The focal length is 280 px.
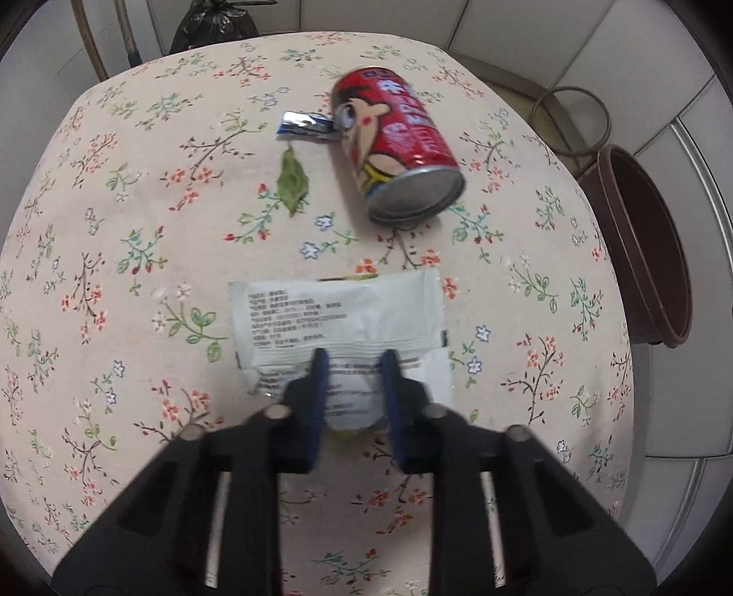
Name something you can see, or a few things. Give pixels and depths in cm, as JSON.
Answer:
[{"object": "leaf", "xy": [292, 180], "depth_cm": 15.0}, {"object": "packet", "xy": [336, 321], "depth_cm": 12.8}, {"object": "table", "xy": [137, 192], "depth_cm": 13.4}, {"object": "small foil wrapper", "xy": [305, 124], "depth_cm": 15.8}, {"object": "can", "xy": [396, 147], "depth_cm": 10.8}]

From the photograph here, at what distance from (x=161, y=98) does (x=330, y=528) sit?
0.323 meters

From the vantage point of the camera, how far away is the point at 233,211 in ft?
0.465

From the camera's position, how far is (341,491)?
11.0 centimetres

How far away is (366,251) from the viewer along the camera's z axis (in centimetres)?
14.4

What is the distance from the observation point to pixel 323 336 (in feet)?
0.416

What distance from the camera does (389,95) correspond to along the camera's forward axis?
114 mm

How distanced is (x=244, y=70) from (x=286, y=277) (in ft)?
0.643

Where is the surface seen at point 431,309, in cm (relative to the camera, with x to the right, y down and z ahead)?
(3.7, 1.0, 13.3)

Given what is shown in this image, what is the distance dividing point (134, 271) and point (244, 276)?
0.233 feet

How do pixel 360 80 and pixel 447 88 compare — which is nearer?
pixel 360 80

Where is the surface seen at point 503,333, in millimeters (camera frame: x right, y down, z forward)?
(84, 25, 142)

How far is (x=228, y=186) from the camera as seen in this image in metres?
0.145

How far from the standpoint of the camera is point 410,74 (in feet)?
0.661

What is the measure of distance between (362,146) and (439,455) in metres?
0.123

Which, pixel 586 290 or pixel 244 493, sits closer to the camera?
pixel 244 493

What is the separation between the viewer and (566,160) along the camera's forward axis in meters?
0.593

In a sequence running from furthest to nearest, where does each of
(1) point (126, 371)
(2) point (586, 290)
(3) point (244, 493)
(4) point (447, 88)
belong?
(4) point (447, 88)
(2) point (586, 290)
(1) point (126, 371)
(3) point (244, 493)
